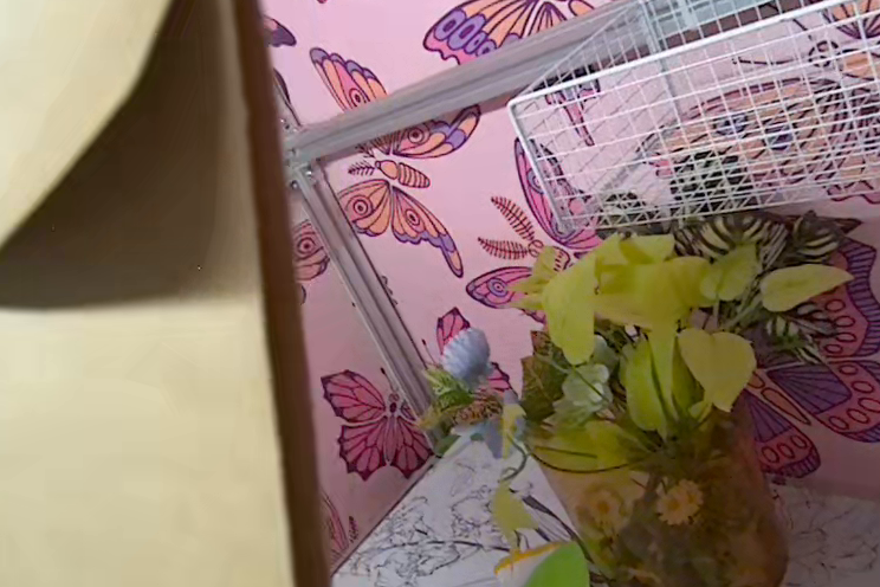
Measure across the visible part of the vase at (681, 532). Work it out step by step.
True size ≈ 13.9 cm
Edges: (592, 559), (774, 504)
Size in the image = sqrt((774 - 592)^2 + (559 - 504)^2) = 190 px
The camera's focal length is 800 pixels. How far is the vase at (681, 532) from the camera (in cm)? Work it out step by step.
Distance = focal length * true size / size in the image = 800 * 13.9 / 190 = 58.5 cm
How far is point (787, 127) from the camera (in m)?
0.545
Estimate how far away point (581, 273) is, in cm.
55.4
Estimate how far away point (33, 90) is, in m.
0.088
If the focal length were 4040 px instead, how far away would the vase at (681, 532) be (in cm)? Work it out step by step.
Distance = focal length * true size / size in the image = 4040 * 13.9 / 190 = 295.6 cm
